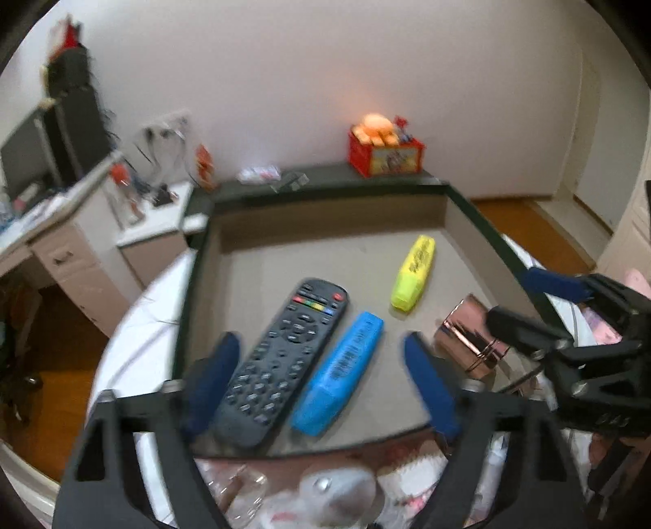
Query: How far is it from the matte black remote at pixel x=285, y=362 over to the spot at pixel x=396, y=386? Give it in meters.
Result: I'd say 0.080m.
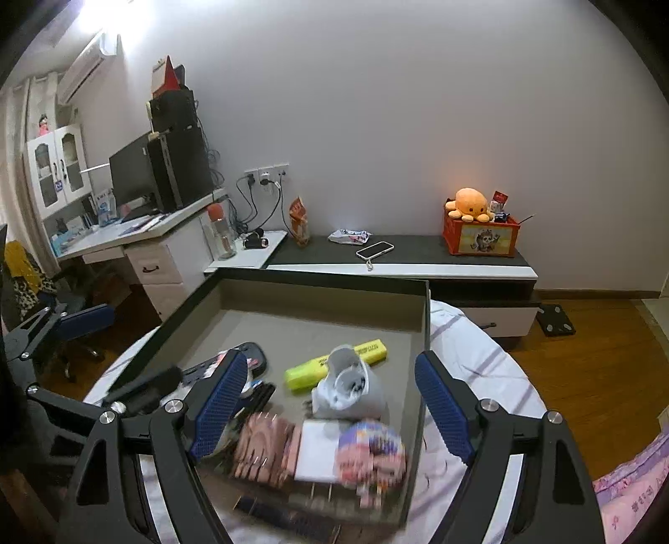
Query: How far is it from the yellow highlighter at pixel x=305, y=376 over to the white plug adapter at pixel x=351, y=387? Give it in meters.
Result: I'd say 0.057m.
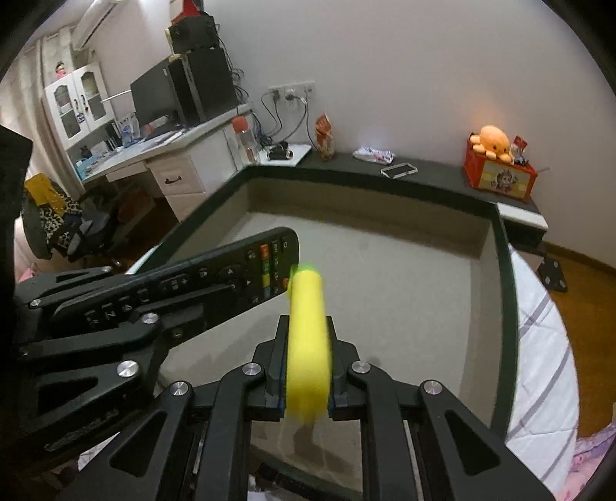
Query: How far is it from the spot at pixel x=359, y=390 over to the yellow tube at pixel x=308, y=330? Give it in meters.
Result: I'd say 0.031m.
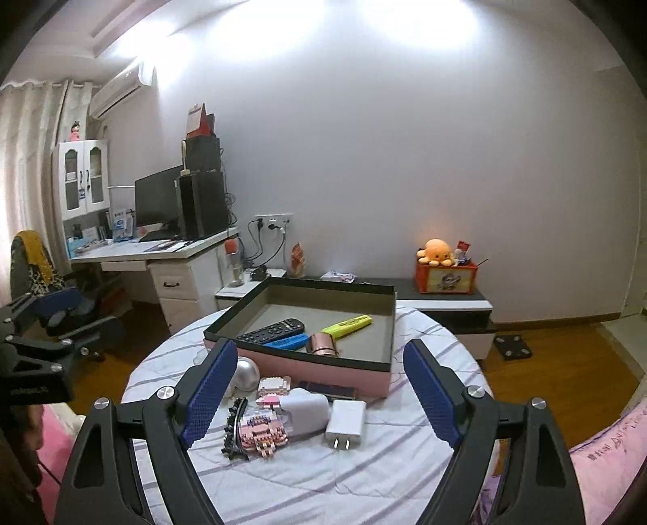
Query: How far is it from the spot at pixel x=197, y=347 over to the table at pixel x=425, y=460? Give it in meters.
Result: I'd say 0.388m.
